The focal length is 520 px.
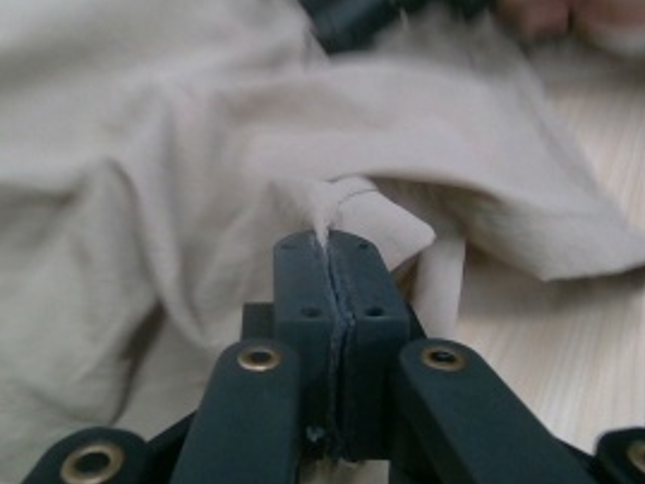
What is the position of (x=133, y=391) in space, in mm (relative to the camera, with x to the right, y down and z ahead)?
(-57, 45, 150)

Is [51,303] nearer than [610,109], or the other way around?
[51,303]

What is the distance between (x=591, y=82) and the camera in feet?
1.047

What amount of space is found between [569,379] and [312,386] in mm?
155

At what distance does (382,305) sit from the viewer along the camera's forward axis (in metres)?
0.084

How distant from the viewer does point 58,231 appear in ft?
0.548

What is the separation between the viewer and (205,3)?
0.248 meters

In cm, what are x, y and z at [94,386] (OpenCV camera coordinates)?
(-6.3, 4.0, 13.9)

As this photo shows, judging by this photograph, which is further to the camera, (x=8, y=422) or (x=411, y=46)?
(x=411, y=46)

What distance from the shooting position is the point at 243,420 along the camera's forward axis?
0.060 metres

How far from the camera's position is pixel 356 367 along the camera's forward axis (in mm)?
80

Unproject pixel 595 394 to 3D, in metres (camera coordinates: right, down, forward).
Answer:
(0.100, 0.056, 0.202)

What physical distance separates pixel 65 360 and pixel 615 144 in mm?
287

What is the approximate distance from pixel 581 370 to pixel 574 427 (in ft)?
0.079

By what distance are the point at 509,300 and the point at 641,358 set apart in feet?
0.183

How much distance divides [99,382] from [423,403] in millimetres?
109

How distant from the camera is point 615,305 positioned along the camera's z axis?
0.226 meters

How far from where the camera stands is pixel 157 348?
0.158m

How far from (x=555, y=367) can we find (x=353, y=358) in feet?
0.494

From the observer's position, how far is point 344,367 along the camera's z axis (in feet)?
0.267

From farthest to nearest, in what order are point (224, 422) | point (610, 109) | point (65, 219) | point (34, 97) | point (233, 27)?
point (610, 109) > point (233, 27) > point (34, 97) > point (65, 219) > point (224, 422)

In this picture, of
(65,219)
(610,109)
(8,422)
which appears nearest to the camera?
(8,422)

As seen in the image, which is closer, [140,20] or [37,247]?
[37,247]
